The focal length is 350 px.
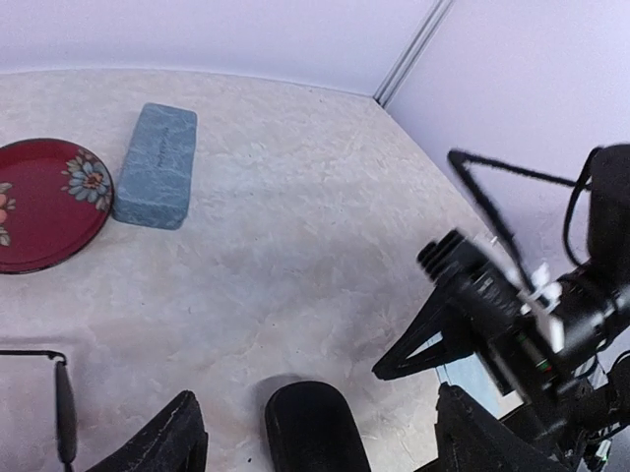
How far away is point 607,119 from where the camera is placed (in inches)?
17.18

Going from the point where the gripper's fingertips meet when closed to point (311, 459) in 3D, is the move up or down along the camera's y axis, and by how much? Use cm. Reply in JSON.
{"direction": "down", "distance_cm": 9.3}

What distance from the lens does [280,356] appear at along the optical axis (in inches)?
10.47

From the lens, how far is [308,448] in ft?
0.648

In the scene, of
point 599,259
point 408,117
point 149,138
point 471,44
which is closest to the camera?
point 599,259

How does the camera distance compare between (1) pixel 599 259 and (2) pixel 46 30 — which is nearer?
(1) pixel 599 259

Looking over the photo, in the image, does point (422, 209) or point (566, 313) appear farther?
point (422, 209)

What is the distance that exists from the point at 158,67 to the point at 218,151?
0.809ft

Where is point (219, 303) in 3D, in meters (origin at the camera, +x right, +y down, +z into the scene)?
(-0.079, 0.054, 0.273)

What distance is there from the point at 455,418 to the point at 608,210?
0.435 ft

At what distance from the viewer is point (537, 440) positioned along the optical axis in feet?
0.445

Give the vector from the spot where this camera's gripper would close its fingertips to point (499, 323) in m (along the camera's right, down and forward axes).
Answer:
(0.083, -0.011, 0.047)

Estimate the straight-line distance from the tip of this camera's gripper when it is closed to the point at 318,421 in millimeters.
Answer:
141

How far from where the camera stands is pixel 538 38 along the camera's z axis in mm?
503

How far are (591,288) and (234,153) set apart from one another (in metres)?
0.384

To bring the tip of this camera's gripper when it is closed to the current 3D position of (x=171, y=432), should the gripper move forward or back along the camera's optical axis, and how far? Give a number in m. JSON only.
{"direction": "back", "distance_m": 0.022}

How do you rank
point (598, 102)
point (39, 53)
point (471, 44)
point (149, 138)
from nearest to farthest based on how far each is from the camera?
point (149, 138) → point (39, 53) → point (598, 102) → point (471, 44)

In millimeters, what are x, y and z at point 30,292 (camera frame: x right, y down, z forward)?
(-215, 42, 197)

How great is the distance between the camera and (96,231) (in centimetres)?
23.8

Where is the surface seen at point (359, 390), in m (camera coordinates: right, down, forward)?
(0.037, 0.131, 0.275)

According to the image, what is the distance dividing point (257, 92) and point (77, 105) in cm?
29.2

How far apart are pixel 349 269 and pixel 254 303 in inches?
4.64

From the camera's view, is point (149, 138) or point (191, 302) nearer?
point (191, 302)

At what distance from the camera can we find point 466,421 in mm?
74

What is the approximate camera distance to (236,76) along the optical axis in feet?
1.871

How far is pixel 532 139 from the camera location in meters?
0.565

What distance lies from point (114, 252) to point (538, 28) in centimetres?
77.3
